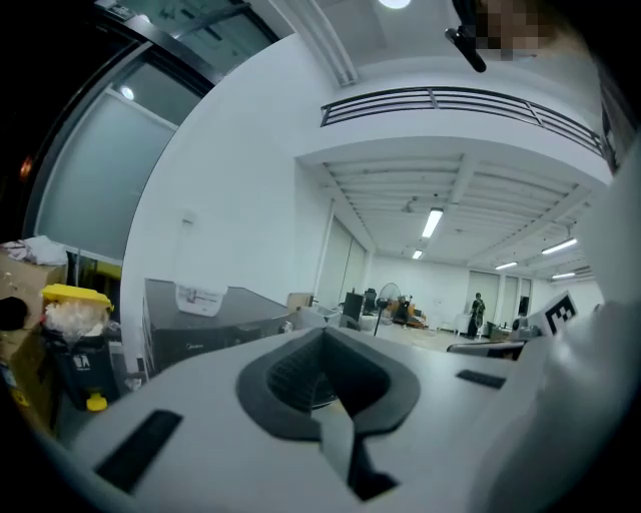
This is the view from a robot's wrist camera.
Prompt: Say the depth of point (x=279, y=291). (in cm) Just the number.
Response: 179.5

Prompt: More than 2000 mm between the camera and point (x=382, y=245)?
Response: Yes.

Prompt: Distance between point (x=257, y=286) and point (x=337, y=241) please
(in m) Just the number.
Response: 2.144

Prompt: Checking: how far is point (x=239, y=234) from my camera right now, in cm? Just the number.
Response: 126.7

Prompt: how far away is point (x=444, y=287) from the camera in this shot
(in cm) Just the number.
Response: 448.4

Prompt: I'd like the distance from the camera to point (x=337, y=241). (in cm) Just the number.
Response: 329.2

